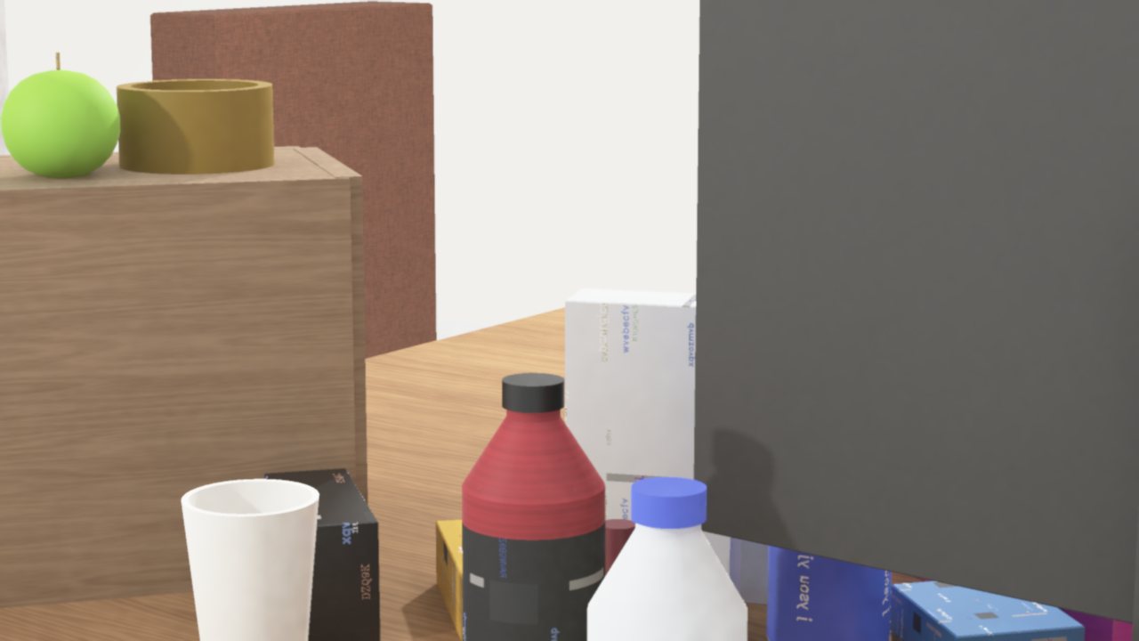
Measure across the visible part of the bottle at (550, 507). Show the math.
True size ≈ 6.8 cm
Opposite edges: (462, 507), (604, 507)
Size in pixels = 604 − 462 = 142 px
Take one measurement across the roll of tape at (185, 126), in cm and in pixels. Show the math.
True size ≈ 8.9 cm
Opposite edges: (120, 128), (272, 124)
Size in pixels = √((272 − 120)² + (128 − 124)²) = 152 px
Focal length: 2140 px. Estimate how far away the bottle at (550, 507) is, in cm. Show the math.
Distance from the camera = focal length × true size ÷ size in pixels = 2140 × 6.8 ÷ 142 = 102.5 cm
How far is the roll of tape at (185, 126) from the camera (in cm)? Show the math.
Distance from the camera = focal length × true size ÷ size in pixels = 2140 × 8.9 ÷ 152 = 125.3 cm
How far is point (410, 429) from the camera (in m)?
1.640
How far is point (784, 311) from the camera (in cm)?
104.5
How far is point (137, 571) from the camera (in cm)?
123.8
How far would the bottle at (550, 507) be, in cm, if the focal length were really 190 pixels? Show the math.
Distance from the camera = focal length × true size ÷ size in pixels = 190 × 6.8 ÷ 142 = 9.1 cm
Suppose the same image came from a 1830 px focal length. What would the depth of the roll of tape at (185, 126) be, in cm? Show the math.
Distance from the camera = focal length × true size ÷ size in pixels = 1830 × 8.9 ÷ 152 = 107.2 cm
